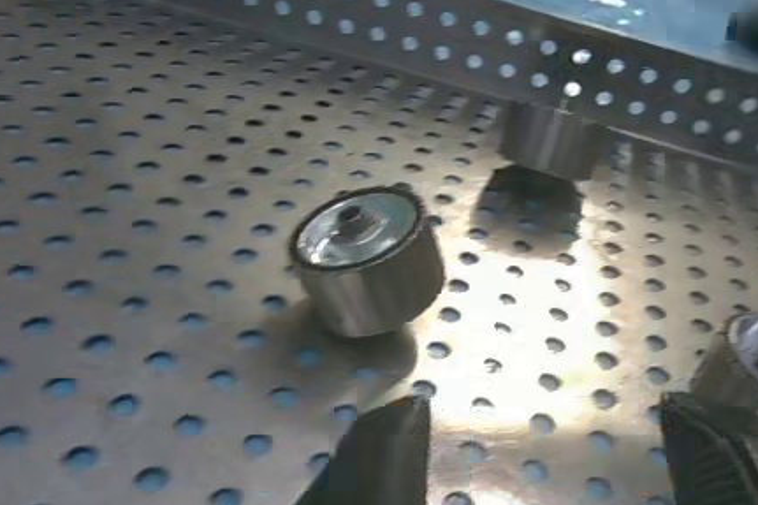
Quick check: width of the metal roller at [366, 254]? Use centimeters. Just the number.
3.4
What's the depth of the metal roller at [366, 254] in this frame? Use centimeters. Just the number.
16.7
